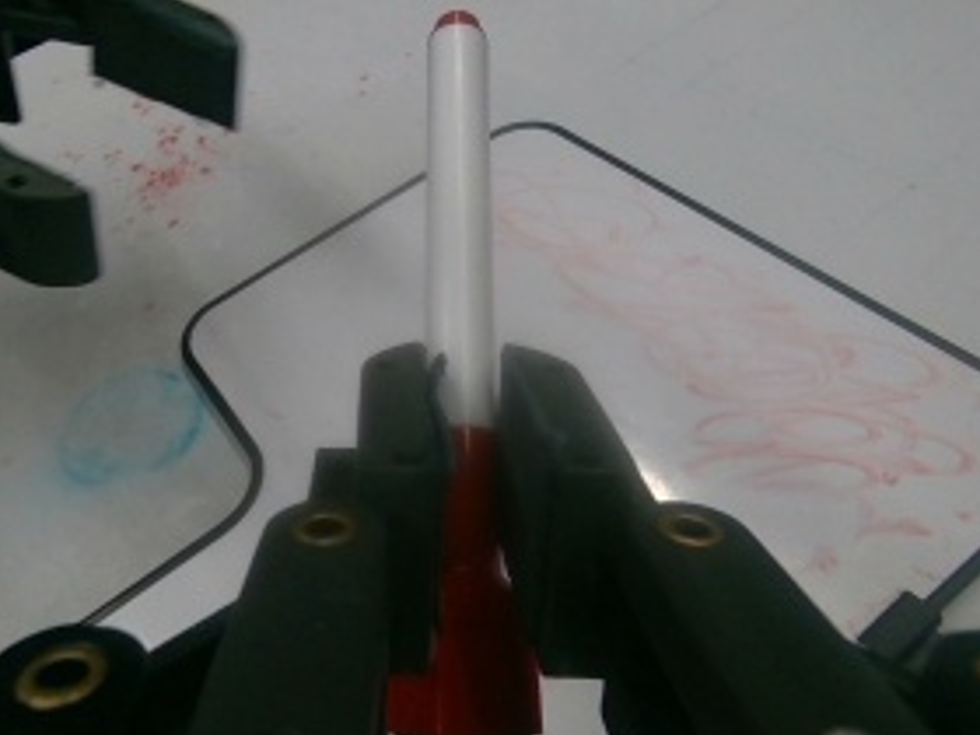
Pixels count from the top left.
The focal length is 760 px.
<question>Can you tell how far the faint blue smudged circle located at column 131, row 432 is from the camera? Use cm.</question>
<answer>23.8 cm</answer>
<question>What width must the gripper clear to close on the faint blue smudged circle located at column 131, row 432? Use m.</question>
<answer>0.046 m</answer>
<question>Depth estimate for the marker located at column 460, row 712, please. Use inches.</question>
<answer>3.4 in</answer>
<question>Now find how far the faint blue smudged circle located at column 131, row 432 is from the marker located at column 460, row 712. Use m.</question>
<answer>0.178 m</answer>
